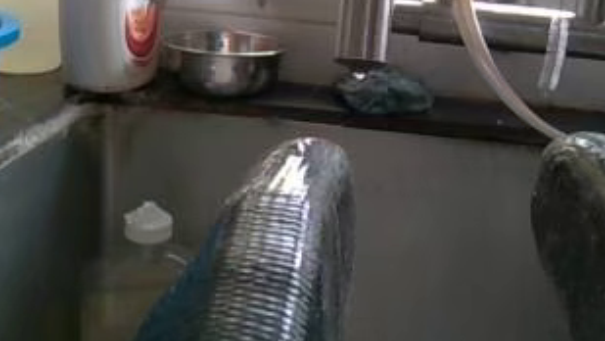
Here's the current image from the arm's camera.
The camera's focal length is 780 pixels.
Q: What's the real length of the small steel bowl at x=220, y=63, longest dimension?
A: Around 0.084 m long.
